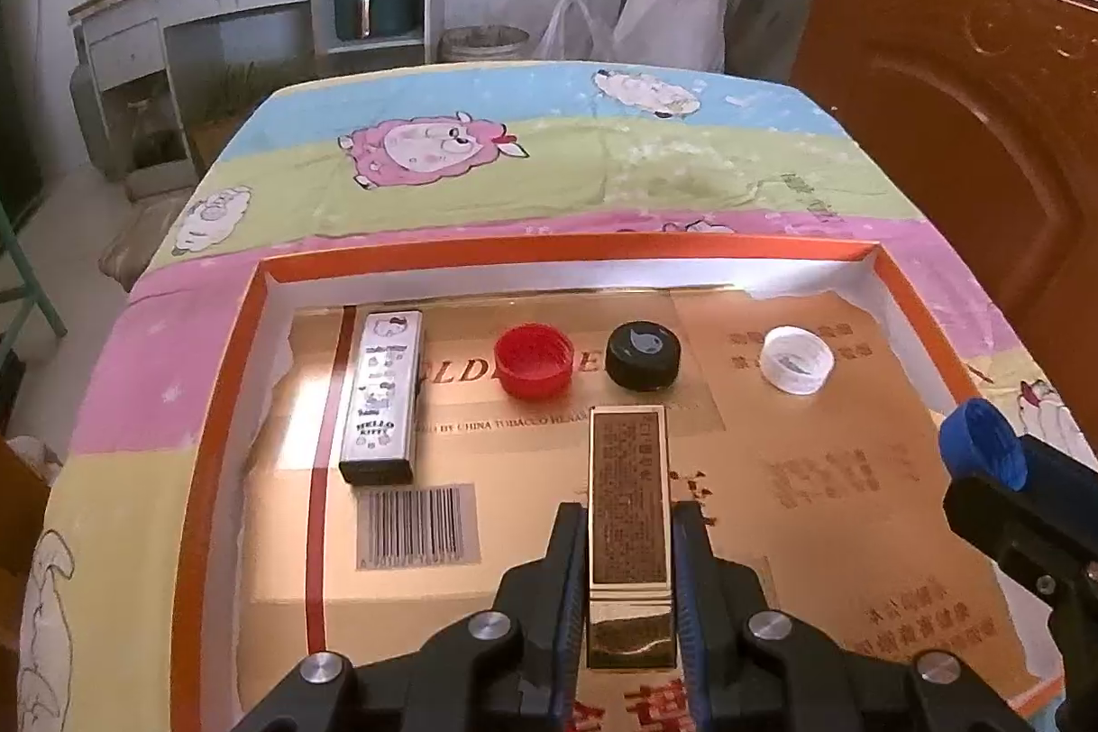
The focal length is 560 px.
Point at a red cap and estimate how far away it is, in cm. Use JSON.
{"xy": [535, 361], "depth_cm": 20.9}
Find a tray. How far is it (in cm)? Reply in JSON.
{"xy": [215, 432], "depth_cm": 14.9}
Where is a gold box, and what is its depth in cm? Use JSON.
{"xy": [626, 507], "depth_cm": 11.6}
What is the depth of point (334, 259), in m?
0.206
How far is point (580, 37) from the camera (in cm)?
103.7
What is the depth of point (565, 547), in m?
0.103
